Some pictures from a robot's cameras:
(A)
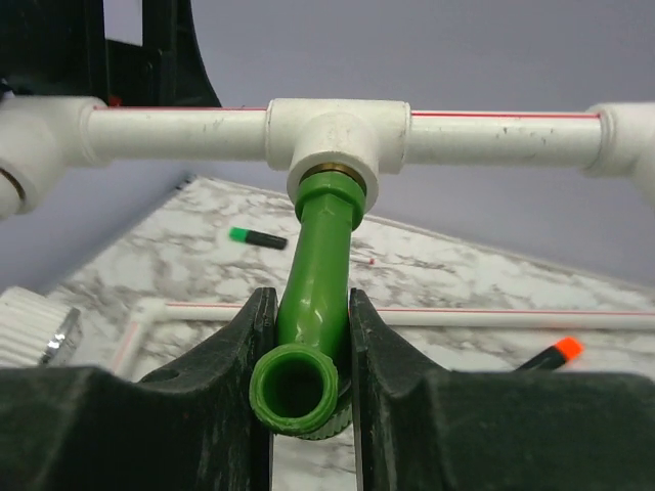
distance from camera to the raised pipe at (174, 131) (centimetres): 18.1
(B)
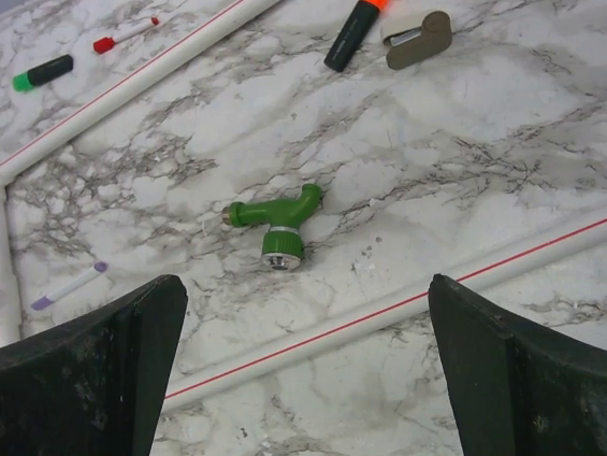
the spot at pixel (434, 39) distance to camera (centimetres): 38.8
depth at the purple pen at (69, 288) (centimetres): 54.0
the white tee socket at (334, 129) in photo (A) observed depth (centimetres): 16.0
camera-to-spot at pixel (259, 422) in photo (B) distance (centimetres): 41.1
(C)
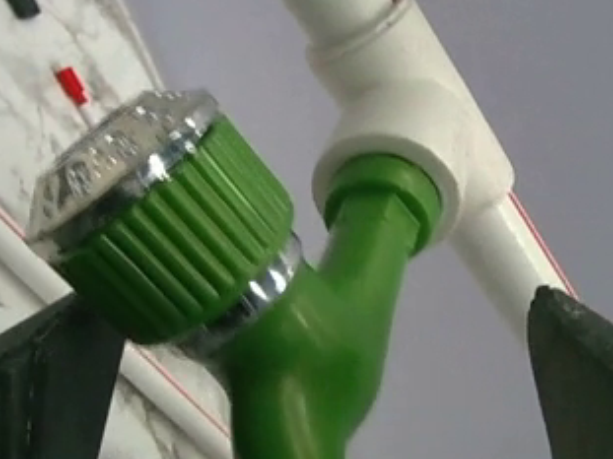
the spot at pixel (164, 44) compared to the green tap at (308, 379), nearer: green tap at (308, 379)
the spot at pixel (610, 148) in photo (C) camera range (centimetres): 63.1
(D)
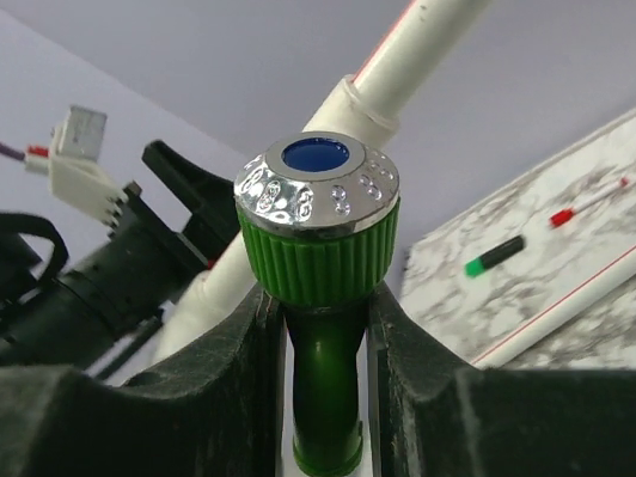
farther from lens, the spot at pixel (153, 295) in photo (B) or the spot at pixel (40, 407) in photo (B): spot at pixel (153, 295) in photo (B)
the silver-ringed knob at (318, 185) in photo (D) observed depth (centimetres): 9.8
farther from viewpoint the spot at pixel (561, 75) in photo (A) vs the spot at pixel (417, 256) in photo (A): spot at pixel (417, 256) in photo (A)
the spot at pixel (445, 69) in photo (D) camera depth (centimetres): 65.7
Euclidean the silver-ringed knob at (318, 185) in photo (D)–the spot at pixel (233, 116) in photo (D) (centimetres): 78.8
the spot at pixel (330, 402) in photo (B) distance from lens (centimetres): 38.6
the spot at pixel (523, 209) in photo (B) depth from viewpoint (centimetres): 34.9
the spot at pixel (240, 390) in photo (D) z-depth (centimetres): 7.8
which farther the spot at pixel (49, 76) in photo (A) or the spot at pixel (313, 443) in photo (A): spot at pixel (313, 443) in photo (A)
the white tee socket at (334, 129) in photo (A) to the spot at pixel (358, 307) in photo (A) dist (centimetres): 7.6
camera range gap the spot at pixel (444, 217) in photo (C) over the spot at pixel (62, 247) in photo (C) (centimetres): 6.8
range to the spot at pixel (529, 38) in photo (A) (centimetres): 49.5
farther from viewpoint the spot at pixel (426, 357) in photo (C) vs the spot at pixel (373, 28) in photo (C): spot at pixel (426, 357) in photo (C)
